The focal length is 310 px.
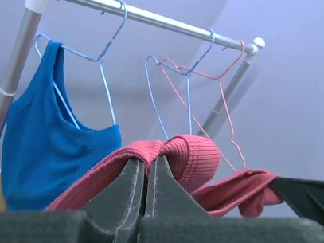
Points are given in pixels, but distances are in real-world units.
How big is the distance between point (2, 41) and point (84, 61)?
192 mm

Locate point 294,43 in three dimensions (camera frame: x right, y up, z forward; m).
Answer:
(0.334, 0.196, 0.775)

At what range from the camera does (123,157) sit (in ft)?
0.46

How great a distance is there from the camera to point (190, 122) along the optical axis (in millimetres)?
983

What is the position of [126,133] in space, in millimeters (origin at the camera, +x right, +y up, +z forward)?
(-120, -40, 1047)

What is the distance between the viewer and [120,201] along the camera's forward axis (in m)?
0.09

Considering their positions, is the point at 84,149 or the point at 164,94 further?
the point at 164,94

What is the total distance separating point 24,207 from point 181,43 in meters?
0.60

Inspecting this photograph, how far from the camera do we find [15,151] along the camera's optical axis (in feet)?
2.13

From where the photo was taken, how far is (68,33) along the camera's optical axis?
0.67 meters

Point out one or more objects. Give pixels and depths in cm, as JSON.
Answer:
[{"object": "rail", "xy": [146, 17], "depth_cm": 50.6}]

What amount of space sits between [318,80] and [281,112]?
11.8cm

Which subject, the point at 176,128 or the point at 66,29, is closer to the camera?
the point at 66,29

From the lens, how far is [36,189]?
59.8 cm

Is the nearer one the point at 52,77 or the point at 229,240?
the point at 229,240

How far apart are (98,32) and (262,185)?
539 millimetres

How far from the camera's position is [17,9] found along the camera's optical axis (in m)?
0.58

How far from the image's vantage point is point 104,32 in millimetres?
727
